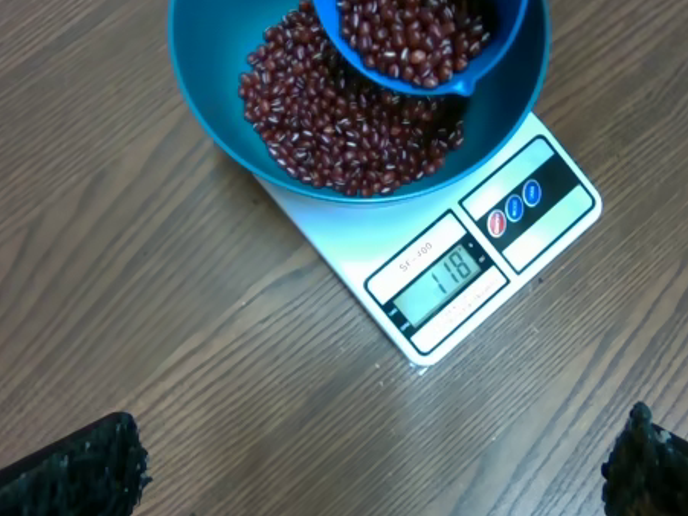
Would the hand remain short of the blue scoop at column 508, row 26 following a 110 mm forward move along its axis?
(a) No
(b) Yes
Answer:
b
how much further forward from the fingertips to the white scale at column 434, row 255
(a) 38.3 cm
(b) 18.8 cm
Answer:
b
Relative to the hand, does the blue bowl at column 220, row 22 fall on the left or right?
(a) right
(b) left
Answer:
b
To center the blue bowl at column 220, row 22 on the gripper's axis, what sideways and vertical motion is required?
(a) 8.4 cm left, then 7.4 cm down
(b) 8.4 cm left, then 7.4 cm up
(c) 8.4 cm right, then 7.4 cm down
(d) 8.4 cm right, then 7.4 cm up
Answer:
b
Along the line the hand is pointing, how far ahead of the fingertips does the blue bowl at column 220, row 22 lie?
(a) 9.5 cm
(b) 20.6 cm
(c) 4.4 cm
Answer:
b
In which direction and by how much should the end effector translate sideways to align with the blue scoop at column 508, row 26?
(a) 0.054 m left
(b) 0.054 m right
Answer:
b
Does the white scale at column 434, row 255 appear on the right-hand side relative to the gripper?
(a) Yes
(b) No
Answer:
a
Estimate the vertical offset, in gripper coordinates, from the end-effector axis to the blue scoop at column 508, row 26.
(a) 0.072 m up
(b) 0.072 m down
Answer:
a
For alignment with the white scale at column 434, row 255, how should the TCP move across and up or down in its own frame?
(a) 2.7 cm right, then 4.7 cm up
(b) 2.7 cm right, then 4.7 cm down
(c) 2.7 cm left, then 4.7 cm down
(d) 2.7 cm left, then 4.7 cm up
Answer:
b
